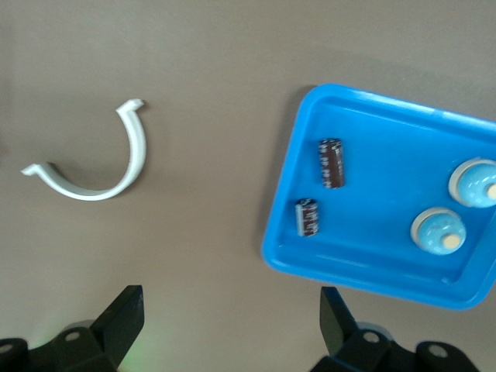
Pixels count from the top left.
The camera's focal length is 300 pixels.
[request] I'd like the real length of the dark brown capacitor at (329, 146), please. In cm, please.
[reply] 6.4 cm
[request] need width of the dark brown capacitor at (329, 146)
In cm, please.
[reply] 2.8 cm
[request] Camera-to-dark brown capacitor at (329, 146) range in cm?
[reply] 37.7 cm
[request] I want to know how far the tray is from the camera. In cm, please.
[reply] 39.9 cm
